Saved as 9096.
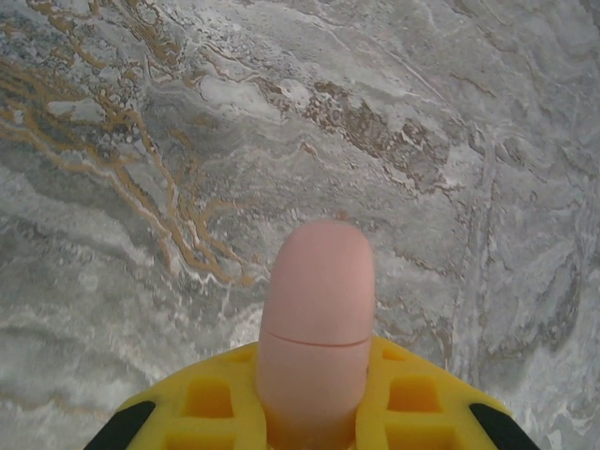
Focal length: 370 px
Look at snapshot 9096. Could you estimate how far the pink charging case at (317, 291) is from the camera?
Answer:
Close to 6.1 cm.
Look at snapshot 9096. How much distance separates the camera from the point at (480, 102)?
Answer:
27.9 cm, roughly.
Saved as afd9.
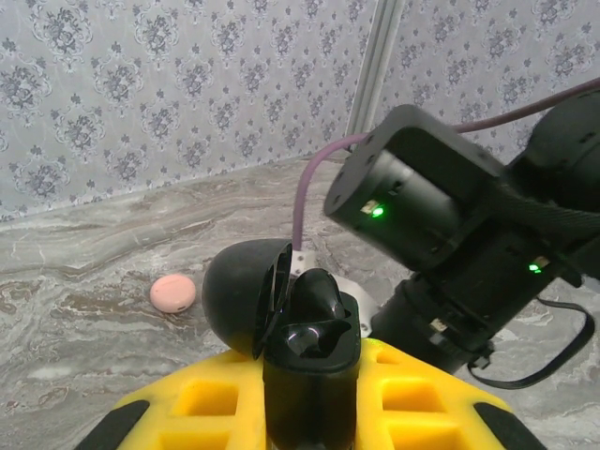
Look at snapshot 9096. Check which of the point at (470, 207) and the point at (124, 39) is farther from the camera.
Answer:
I'd go with the point at (470, 207).
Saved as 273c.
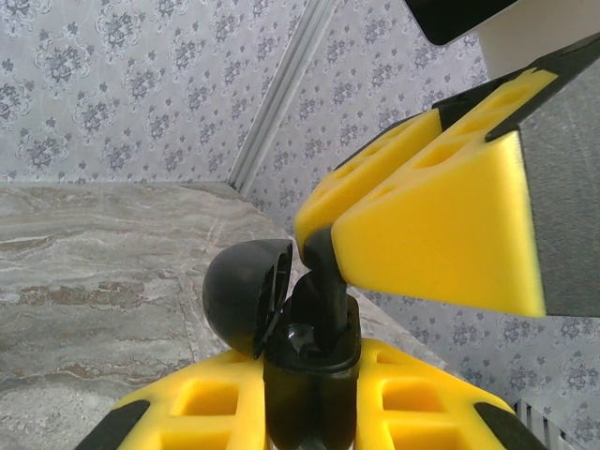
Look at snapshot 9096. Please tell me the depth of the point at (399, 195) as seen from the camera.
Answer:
Its depth is about 22.2 cm.
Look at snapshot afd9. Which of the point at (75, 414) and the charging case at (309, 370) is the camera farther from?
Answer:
My answer is the point at (75, 414).
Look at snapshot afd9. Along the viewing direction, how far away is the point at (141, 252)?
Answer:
Roughly 48.0 cm from the viewpoint.
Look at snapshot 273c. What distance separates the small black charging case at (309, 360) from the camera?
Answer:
Its depth is about 6.7 cm.
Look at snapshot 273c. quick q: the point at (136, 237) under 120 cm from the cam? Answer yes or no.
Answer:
yes
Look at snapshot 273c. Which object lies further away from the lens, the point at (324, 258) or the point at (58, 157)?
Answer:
The point at (58, 157) is the farther one.
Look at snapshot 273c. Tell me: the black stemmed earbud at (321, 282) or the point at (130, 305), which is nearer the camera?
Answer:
The black stemmed earbud at (321, 282) is the nearer one.
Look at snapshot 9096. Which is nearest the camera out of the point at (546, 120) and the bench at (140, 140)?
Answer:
The bench at (140, 140) is closer.
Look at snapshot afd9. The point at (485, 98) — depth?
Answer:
Roughly 68.1 cm from the viewpoint.
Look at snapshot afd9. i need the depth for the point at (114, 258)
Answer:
46.1 cm from the camera.
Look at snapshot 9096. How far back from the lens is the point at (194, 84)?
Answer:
14.8 cm, roughly.
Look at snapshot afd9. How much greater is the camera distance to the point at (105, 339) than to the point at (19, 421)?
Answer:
Just about 7.3 cm.
